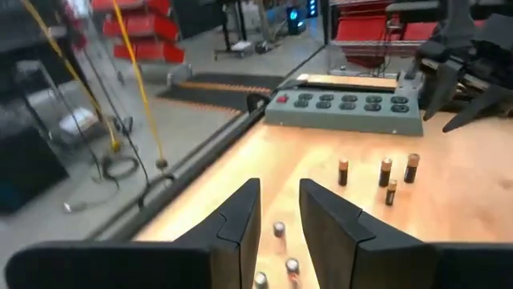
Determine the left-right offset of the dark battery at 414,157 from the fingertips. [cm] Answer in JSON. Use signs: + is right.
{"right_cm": 22.6}

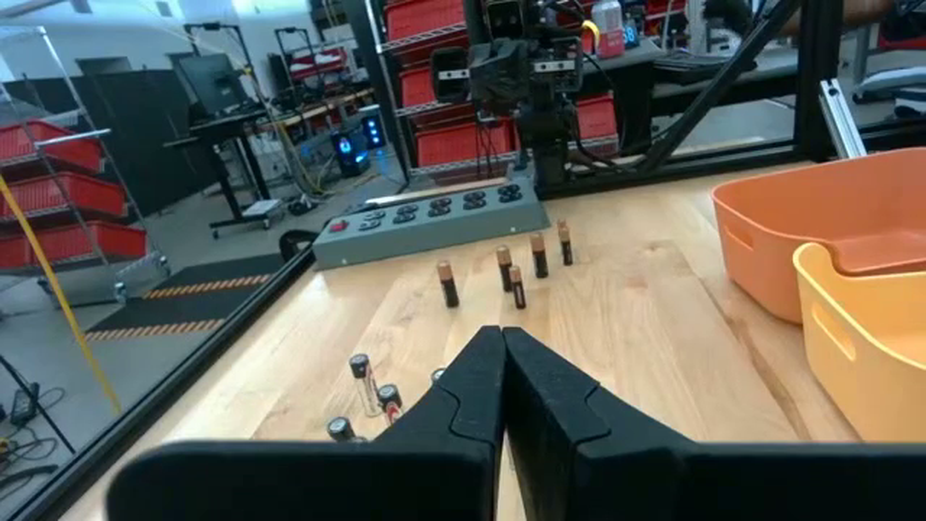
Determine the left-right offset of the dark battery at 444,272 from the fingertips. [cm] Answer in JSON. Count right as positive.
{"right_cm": -3.4}

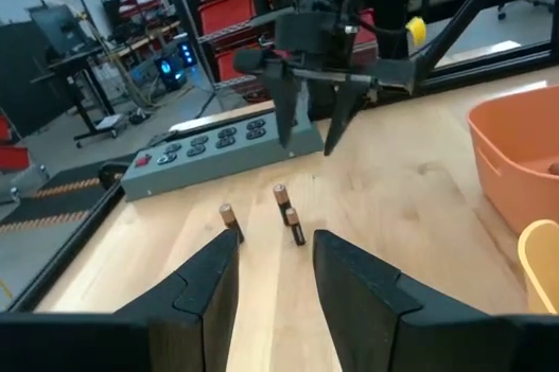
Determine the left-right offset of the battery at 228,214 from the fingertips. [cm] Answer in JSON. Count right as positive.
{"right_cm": -3.6}

